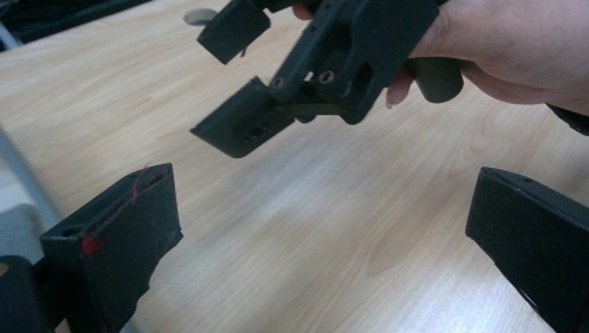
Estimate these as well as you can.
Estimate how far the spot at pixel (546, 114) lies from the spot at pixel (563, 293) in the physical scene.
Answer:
approx. 14.6 inches
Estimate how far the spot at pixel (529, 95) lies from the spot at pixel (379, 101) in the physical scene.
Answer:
approx. 7.6 inches
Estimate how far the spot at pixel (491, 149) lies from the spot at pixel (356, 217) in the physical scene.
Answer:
approx. 6.6 inches
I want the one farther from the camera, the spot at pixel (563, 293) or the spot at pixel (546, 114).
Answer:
the spot at pixel (546, 114)
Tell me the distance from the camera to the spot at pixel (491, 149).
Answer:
approx. 12.0 inches
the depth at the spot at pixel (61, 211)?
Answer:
approx. 9.6 inches
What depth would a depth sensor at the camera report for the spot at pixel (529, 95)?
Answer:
approx. 6.1 inches
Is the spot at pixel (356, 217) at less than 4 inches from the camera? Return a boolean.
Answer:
false
